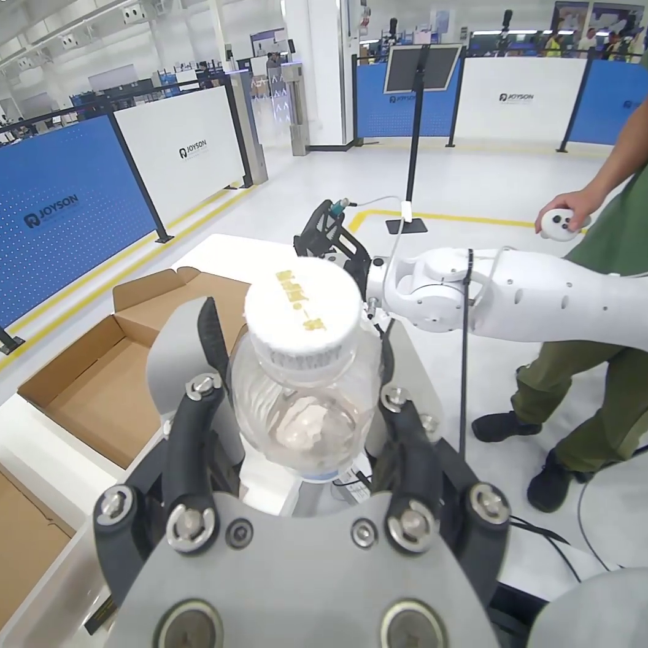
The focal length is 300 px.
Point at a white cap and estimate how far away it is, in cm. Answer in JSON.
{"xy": [304, 311], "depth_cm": 8.7}
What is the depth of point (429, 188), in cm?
308.0
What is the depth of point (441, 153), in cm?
392.1
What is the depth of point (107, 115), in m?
2.116
